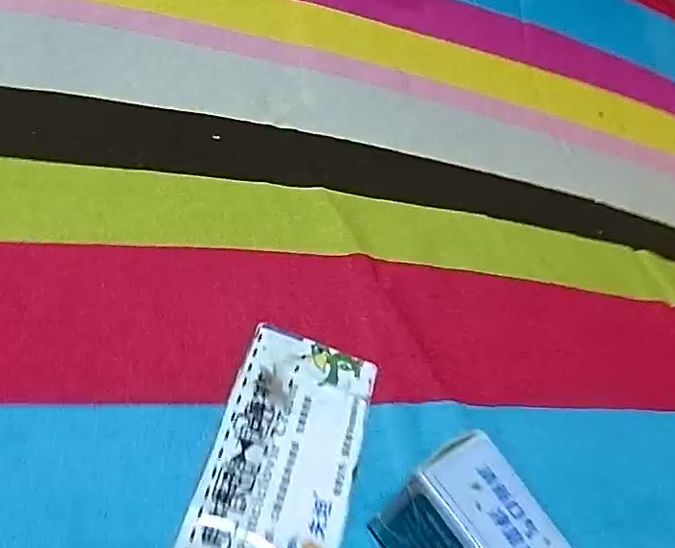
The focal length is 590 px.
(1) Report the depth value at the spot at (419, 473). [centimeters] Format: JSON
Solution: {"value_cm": 12.1}
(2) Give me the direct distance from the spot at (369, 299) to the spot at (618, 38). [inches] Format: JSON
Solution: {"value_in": 16.0}
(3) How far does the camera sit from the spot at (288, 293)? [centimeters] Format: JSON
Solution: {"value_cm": 19.6}
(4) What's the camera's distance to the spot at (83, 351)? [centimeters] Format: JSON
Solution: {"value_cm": 15.5}
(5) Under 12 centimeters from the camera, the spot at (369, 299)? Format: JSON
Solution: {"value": false}
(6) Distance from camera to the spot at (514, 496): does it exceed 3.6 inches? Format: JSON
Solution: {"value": true}
